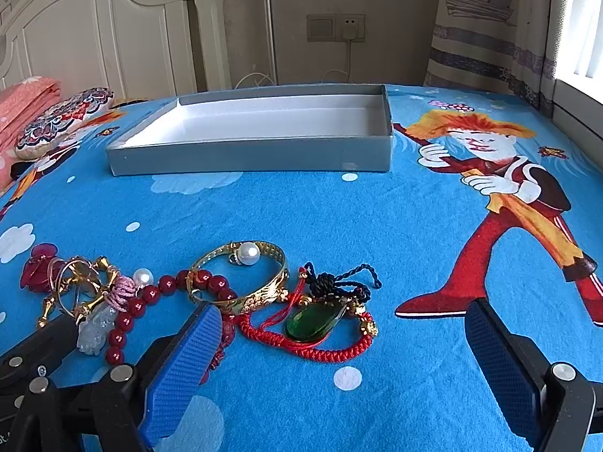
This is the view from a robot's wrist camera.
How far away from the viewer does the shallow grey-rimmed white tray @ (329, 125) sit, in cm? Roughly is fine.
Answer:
Roughly 37 cm.
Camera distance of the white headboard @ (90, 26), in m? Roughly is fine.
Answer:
Roughly 0.81 m.
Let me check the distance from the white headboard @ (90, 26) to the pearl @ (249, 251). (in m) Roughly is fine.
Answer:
Roughly 1.32 m.
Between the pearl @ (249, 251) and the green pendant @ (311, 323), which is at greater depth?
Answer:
The pearl.
